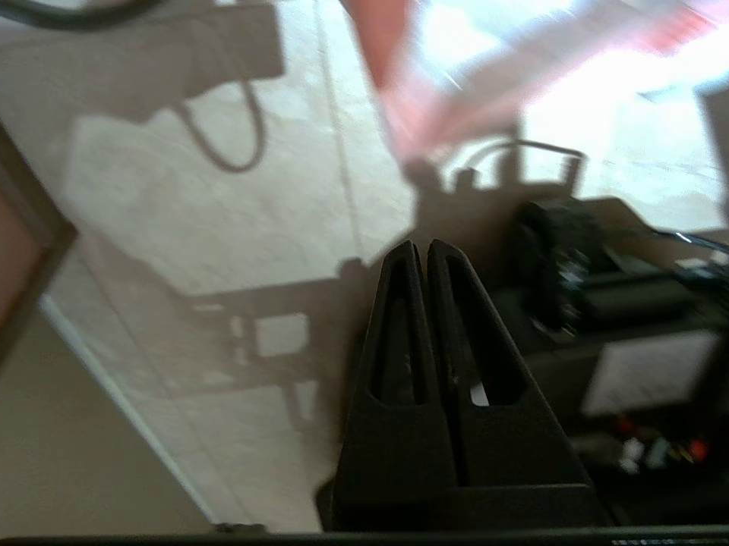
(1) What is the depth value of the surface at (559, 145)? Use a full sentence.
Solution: Along the camera's viewing axis, the surface at (559, 145) is 0.542m out.
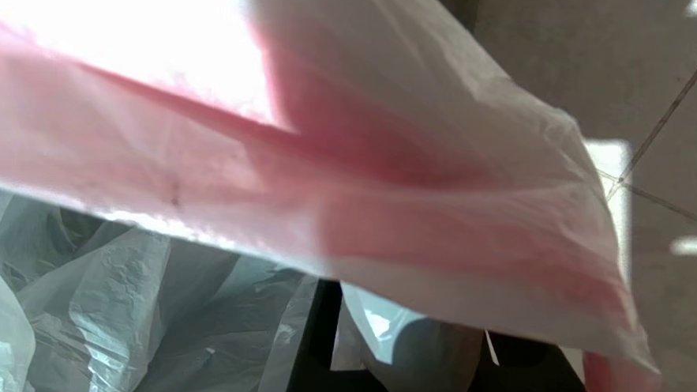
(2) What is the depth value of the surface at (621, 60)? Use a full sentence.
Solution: Along the camera's viewing axis, the surface at (621, 60) is 0.279m out.
